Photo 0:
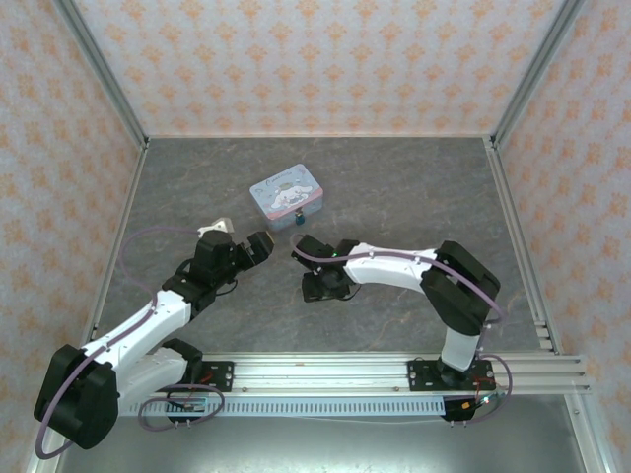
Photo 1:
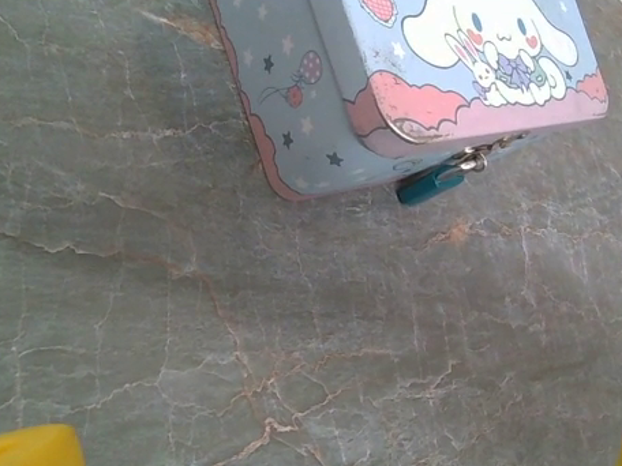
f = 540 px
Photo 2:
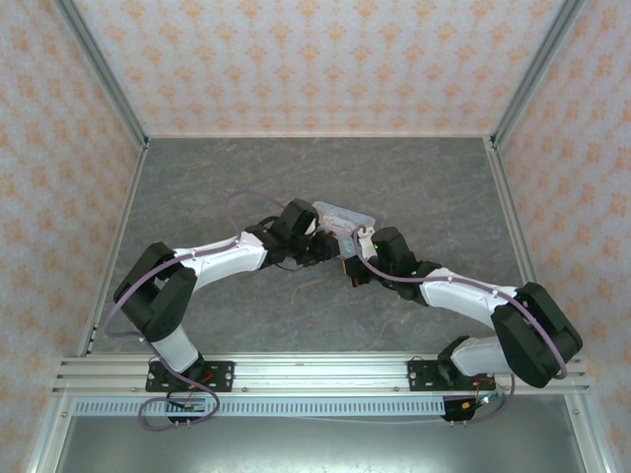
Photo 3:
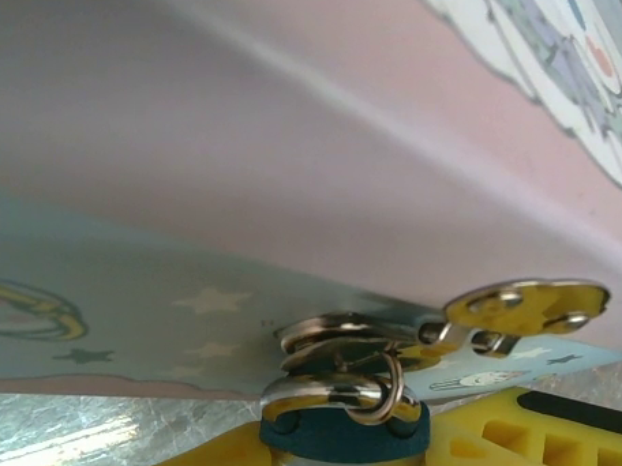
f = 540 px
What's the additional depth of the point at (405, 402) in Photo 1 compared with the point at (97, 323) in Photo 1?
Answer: 6.4 centimeters
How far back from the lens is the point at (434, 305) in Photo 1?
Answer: 26.7 centimeters
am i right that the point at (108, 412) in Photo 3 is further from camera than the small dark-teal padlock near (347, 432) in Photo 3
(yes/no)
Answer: yes
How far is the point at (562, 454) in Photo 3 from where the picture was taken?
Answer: 11.6 centimeters
